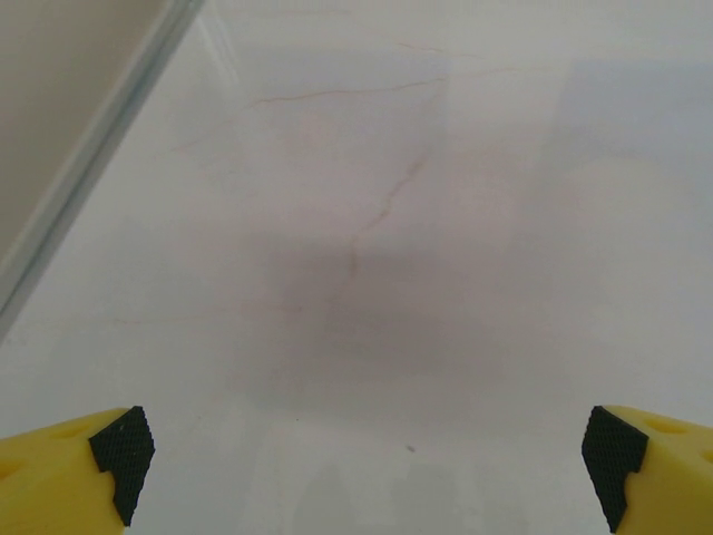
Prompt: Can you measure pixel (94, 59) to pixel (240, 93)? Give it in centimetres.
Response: 14.9 centimeters

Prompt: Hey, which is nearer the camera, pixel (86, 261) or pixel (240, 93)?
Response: pixel (86, 261)

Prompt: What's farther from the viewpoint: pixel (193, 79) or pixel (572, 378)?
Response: pixel (193, 79)

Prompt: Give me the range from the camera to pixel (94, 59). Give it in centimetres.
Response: 35.5 centimeters

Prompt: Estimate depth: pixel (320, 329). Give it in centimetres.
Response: 22.0 centimeters

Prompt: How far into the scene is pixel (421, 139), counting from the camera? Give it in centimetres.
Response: 26.6 centimeters

